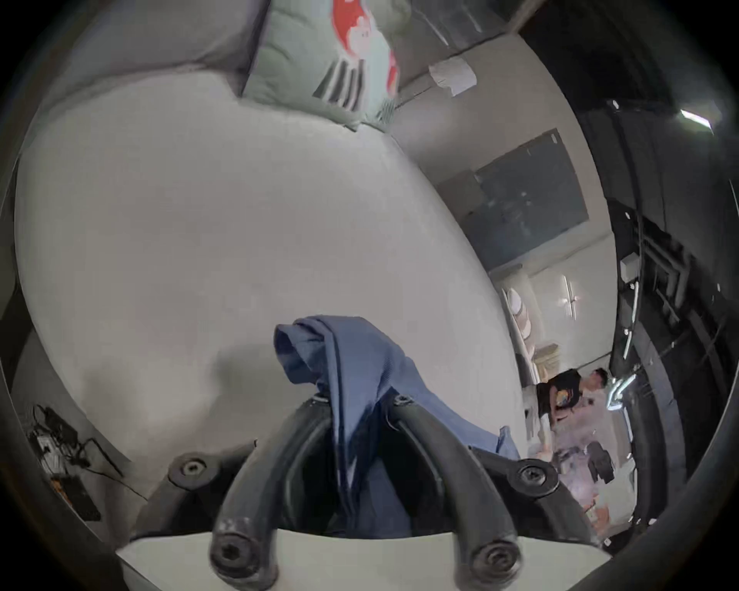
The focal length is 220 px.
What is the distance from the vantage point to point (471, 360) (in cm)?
44.6

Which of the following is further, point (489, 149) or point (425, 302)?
point (489, 149)

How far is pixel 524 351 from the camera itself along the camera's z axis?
2.040 m

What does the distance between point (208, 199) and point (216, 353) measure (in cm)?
12.9

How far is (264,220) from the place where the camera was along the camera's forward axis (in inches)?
7.22

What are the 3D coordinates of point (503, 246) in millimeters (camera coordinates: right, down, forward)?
(1959, -718, 2775)

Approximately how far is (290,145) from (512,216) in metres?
3.154

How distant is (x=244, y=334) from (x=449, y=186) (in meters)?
2.088

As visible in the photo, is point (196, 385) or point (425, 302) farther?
point (425, 302)

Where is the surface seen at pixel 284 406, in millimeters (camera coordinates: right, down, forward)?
(-59, 78, 132)

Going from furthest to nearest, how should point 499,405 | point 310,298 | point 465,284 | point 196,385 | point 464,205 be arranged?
point 464,205 → point 465,284 → point 499,405 → point 310,298 → point 196,385

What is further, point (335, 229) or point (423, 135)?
point (423, 135)

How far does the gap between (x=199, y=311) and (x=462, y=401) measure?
397mm

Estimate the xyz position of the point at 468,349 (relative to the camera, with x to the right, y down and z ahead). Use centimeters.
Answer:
(22.5, 12.5, 45.7)

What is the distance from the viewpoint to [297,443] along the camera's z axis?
6.1 centimetres

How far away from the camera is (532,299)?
2896 mm

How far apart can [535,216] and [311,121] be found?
10.581ft

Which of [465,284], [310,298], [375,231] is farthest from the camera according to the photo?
[465,284]

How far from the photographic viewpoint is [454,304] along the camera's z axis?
1.643 feet

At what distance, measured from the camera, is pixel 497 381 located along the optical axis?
57.1cm

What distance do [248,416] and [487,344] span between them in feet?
2.260

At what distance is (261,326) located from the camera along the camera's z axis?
0.480ft

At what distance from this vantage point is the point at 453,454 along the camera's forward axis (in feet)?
0.184
